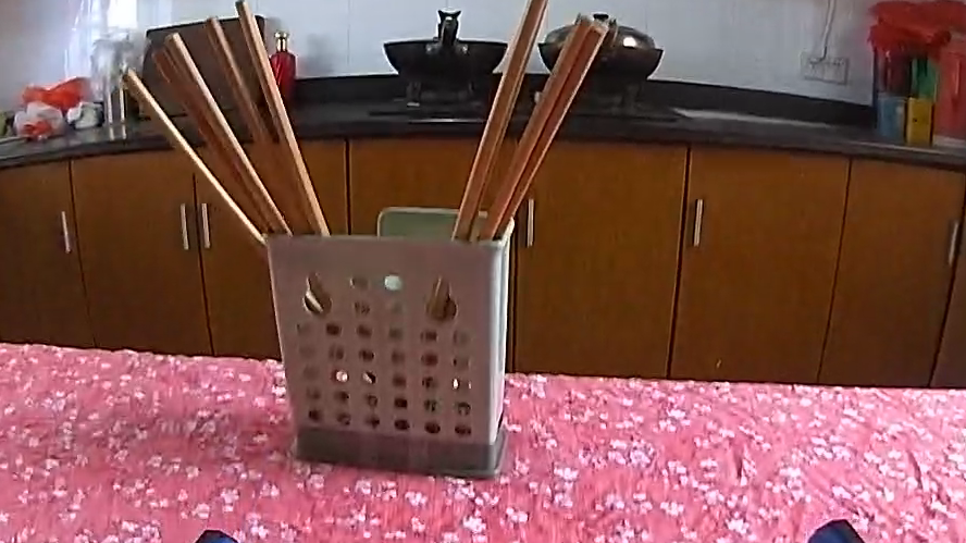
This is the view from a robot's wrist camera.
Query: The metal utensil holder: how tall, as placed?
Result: about 5.5 inches
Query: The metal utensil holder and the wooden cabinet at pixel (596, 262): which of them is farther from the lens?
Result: the wooden cabinet
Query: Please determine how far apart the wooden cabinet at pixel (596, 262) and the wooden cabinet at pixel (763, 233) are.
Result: about 16.2 inches
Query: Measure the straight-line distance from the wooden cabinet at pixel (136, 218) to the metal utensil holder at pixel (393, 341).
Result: about 56.6 inches
